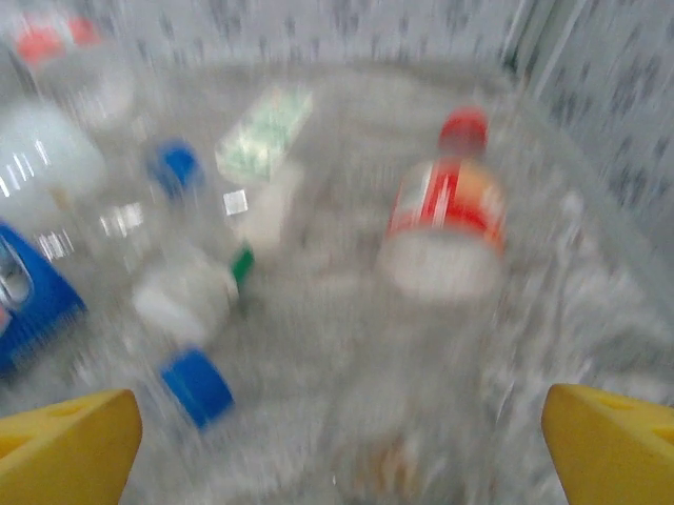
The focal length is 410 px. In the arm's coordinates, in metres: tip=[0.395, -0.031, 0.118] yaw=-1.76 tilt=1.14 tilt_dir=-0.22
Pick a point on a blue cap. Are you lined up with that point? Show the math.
Blue cap: pixel (196, 385)
Where the gripper would land, going straight down: (330, 493)
Gap right in the picture ≈ -0.053 m
Gap up in the picture ≈ 0.030 m
Picture right, in the arm's axes = (cos(yaw), sin(yaw)) = (cos(-1.76), sin(-1.76)) = (-0.188, -0.982)
Picture up, in the arm's axes = (-sin(yaw), cos(yaw)) = (0.982, -0.188)
Move = gap right × picture right + gap up × picture up = -0.053 × (-0.188, -0.982) + 0.030 × (0.982, -0.188) = (0.039, 0.046) m
Target = tip + move = (0.395, -0.031) + (0.039, 0.046) = (0.434, 0.015) m
Distance to move = √(0.039² + 0.046²) = 0.060 m
Lined up (within 0.02 m)? 0.060 ≥ 0.02, so no
